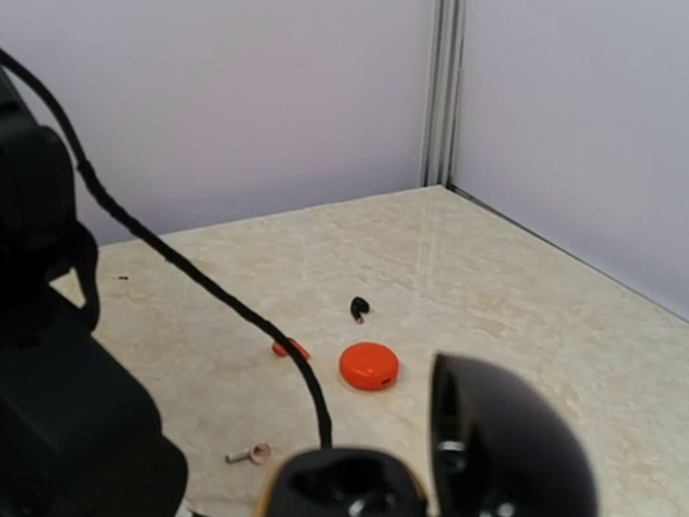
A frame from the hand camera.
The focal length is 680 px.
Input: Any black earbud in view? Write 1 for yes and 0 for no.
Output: 1
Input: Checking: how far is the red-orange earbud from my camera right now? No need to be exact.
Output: The distance between the lens and the red-orange earbud is 58 centimeters.
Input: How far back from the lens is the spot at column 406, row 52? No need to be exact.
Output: The spot at column 406, row 52 lies at roughly 92 centimeters from the camera.
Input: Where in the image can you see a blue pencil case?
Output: I can't see the blue pencil case here.
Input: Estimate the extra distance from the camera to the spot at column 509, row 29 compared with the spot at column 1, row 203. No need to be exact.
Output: The depth offset of the spot at column 509, row 29 relative to the spot at column 1, row 203 is 64 centimeters.
